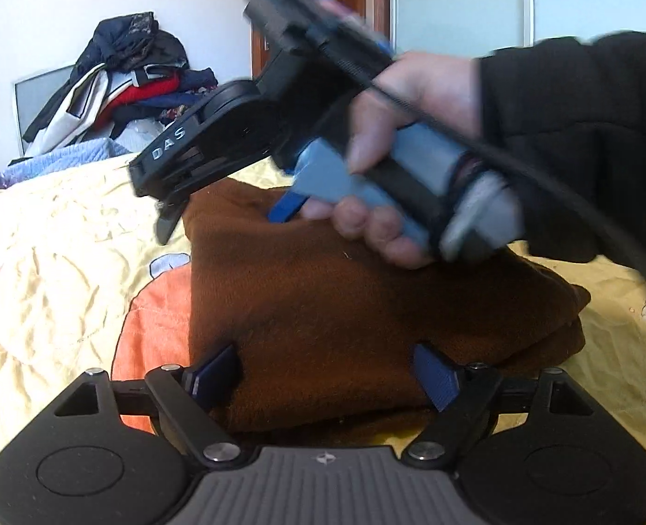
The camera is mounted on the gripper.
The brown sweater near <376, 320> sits 14.5 centimeters from the camera.
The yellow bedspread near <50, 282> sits 22.4 centimeters from the camera.
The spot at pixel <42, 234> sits 29.6 centimeters from the camera.
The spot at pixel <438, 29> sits 103.6 centimeters from the camera.
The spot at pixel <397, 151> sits 14.9 centimeters from the camera.
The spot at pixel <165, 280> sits 22.9 centimeters from the camera.
